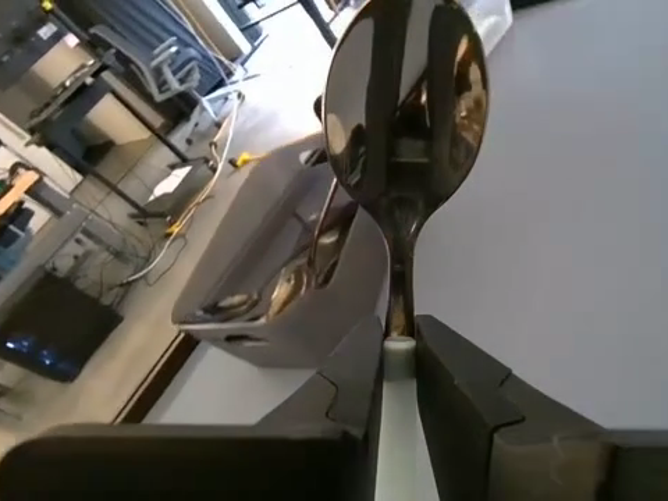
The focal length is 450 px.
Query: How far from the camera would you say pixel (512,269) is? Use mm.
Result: 296 millimeters.
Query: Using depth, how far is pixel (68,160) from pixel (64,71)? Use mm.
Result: 691 millimeters.
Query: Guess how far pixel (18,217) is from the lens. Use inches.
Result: 114.9 inches.
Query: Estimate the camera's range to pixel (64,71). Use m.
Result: 3.490 meters.
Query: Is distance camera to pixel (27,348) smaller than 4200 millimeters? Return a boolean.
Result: True
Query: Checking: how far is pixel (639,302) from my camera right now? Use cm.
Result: 23.4 centimeters.
